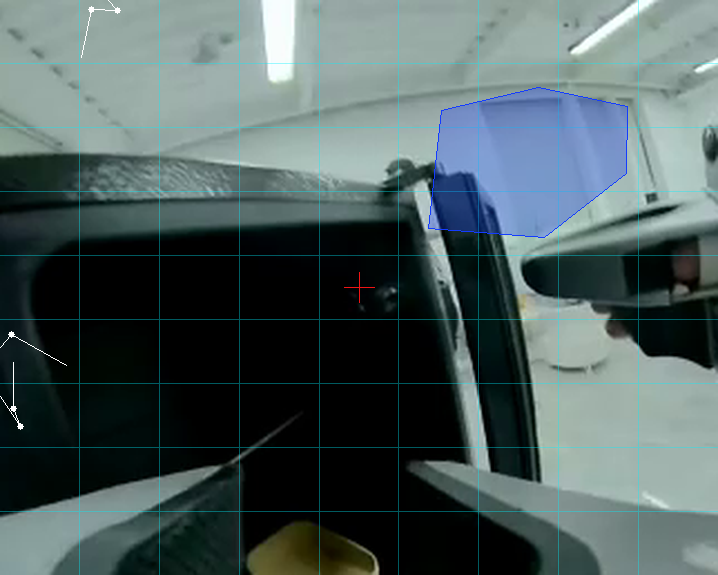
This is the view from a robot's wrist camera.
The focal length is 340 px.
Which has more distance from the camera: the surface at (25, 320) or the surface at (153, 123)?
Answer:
The surface at (153, 123).
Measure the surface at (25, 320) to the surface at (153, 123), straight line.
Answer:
About 3.70 metres.
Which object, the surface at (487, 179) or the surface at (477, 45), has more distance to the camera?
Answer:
The surface at (487, 179).
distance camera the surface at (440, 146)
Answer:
About 3.82 metres.
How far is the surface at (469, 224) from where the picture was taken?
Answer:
About 0.32 metres.
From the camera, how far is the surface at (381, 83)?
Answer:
About 3.49 metres.
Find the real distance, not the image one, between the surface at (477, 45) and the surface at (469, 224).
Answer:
About 3.94 metres.
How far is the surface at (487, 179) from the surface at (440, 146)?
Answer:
About 0.70 metres.
